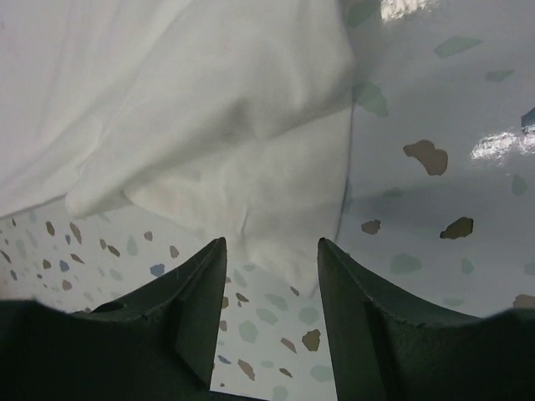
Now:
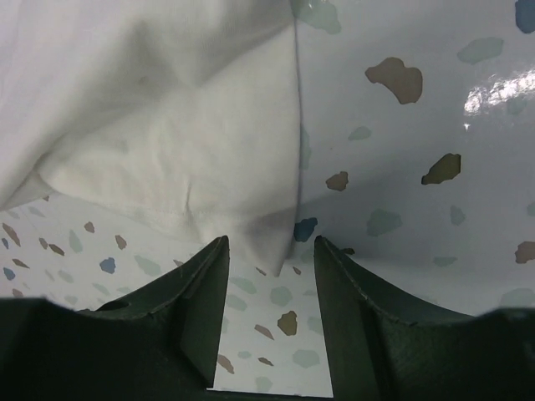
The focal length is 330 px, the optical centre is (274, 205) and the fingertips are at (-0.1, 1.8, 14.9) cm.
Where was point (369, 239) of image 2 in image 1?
[391, 276]
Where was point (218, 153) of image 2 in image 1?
[275, 191]
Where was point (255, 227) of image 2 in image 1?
[296, 253]
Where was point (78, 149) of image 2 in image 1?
[160, 175]
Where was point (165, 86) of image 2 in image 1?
[241, 137]
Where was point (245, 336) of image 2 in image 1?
[271, 347]
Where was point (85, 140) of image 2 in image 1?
[168, 170]
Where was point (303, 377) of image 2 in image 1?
[317, 390]
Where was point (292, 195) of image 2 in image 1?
[332, 232]
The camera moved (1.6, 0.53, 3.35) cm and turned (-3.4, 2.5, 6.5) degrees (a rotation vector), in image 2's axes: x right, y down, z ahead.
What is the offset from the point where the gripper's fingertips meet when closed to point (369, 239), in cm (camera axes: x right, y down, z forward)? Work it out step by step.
Same point in image 1: (391, 276)
Lens distortion: small, but there's too little parallax to triangulate reliably
Depth by eye ~ 14.0 cm
Right of the camera = (x - centre x) * depth / focal length = (369 - 274) * 14.0 / 330 = 4.0 cm
Down from the camera = (y - centre y) * depth / focal length = (239 - 205) * 14.0 / 330 = 1.4 cm
From the fingertips = (right, down, depth) - fingertips = (4.0, 1.4, 14.0) - (-0.1, 1.8, 14.9) = (4.1, -0.4, -0.9) cm
If I closed now, would that point be between the fingertips? maybe
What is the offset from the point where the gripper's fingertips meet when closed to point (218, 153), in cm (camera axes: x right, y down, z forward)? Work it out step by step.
Same point in image 1: (275, 191)
Lens distortion: small
Without the rotation = (275, 191) rotated by (3.4, -2.5, -6.5) degrees = (258, 172)
Parallax in x = 258 - 218 = 40 px
Pixels from centre = 258 - 274 = -16 px
Depth = (focal length * move right - pixels from centre * move ahead) / parallax = (330 * 1.6 - (-16) * 3.35) / 40 = (528 - (-53.6)) / 40 = 581.6 / 40 = 14.5 cm
Right of the camera = (x - centre x) * depth / focal length = (218 - 274) * 14.5 / 330 = -2.5 cm
Down from the camera = (y - centre y) * depth / focal length = (153 - 205) * 14.5 / 330 = -2.3 cm
From the fingertips = (right, down, depth) - fingertips = (-2.5, -2.3, 14.5) - (-0.1, 1.8, 14.9) = (-2.4, -4.1, -0.4) cm
If I closed now, would that point be between the fingertips? no
